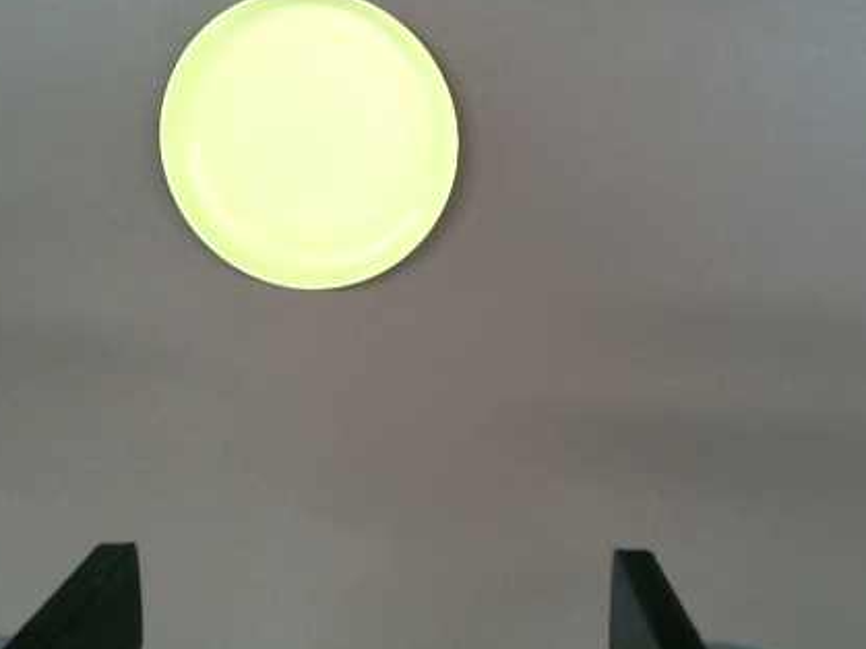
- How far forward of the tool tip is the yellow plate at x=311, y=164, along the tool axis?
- Around 14.3 inches forward.
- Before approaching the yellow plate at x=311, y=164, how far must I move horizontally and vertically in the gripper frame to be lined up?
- Move the gripper 2.6 inches left and 3.6 inches up.
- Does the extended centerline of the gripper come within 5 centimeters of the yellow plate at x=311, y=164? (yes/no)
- no
